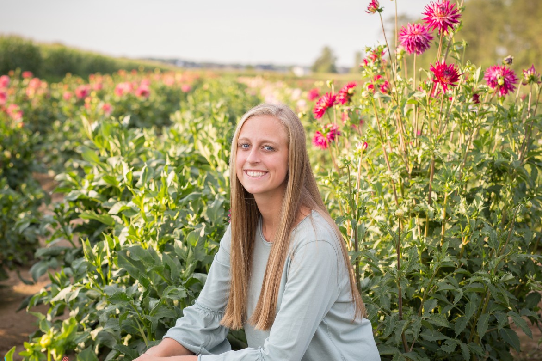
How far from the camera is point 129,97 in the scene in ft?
26.0

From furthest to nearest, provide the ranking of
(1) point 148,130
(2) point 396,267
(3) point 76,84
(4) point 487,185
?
(3) point 76,84, (1) point 148,130, (4) point 487,185, (2) point 396,267

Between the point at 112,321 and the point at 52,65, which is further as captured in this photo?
the point at 52,65

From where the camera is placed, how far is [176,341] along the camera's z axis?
6.12 feet

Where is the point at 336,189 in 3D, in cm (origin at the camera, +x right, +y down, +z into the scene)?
(28, 4, 233)

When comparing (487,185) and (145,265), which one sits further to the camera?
(487,185)

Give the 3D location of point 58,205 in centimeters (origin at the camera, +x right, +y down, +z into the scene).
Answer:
(-117, 14, 302)

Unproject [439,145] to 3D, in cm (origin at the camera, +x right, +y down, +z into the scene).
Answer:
(75, -16, 246)

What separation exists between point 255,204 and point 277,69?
49441 millimetres

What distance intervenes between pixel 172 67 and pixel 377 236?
146ft

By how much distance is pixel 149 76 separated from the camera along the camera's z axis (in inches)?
528

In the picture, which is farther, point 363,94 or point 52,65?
point 52,65

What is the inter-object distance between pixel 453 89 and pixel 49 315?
223cm

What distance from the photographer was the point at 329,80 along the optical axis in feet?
8.45

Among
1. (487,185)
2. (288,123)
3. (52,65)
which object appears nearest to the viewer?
(288,123)

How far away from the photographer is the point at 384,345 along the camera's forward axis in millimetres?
2041

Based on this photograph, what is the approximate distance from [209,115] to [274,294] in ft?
11.7

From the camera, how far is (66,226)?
119 inches

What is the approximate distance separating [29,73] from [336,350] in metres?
8.23

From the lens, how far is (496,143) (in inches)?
103

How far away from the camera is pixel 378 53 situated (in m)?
2.47

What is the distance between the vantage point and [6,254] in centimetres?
408

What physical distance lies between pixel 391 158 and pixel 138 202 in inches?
46.9
